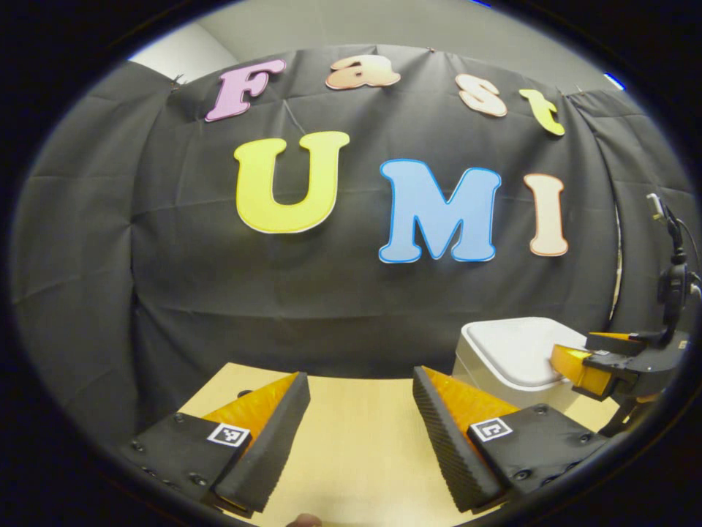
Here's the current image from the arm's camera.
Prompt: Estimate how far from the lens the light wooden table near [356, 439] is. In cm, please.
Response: ~36.5 centimetres

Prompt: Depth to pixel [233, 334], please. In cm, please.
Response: ~69.7 centimetres

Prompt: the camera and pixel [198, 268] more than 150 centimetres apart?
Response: no

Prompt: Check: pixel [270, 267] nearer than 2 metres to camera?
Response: yes

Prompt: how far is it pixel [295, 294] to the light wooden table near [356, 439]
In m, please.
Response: ~0.479 metres

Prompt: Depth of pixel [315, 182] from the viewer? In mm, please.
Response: ~629 millimetres

